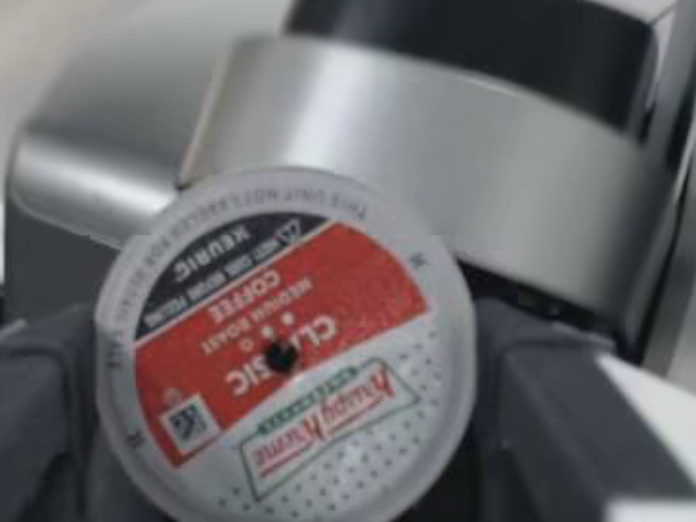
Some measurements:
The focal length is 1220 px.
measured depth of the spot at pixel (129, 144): 32.9 cm.
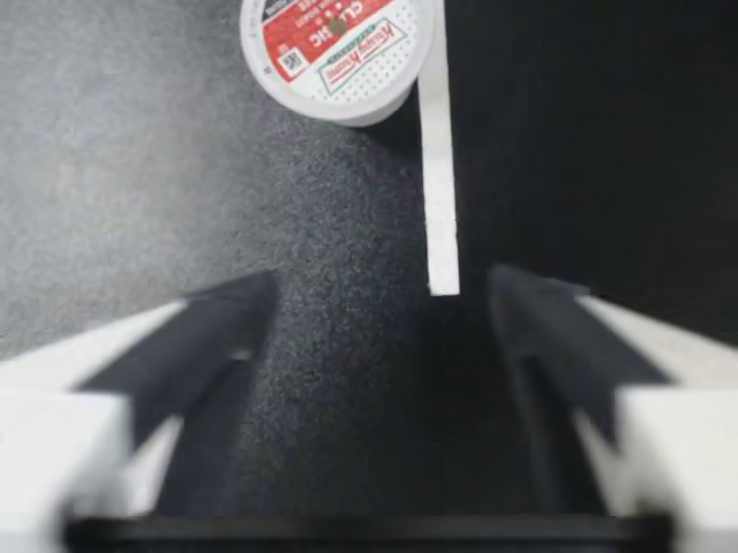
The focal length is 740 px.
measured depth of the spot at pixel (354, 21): 19.2 cm.
